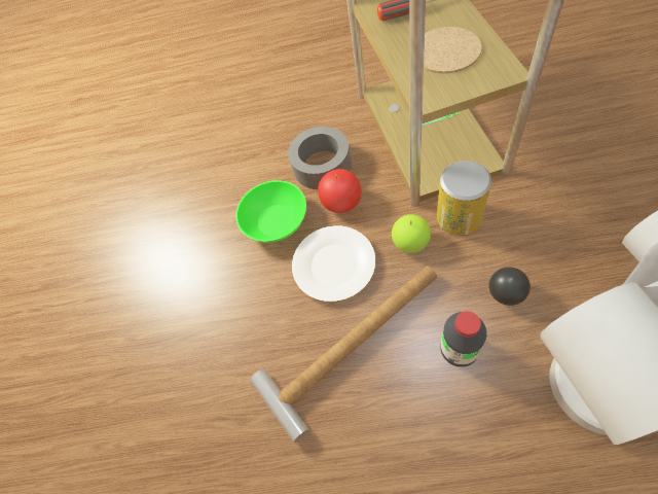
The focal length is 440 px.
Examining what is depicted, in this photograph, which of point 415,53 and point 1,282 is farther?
point 1,282

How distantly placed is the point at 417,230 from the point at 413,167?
0.10 metres

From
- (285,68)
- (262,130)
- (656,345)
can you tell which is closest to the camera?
(656,345)

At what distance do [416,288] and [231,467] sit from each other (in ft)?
1.21

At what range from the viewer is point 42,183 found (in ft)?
3.14

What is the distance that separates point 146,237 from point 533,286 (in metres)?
0.69

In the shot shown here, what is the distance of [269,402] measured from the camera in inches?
24.57

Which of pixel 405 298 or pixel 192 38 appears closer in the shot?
pixel 405 298

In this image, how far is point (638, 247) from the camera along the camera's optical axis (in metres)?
0.54

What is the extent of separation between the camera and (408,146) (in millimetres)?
821

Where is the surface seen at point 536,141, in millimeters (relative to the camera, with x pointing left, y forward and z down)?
(-378, 801, -192)

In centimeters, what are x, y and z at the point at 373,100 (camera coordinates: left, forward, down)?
(-9.1, 89.5, -29.9)

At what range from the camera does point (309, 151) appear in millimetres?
862

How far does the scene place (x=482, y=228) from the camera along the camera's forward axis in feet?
2.40

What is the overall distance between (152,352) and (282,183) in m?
0.36

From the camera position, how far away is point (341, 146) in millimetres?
806

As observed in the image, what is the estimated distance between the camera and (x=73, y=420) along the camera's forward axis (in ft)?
2.24
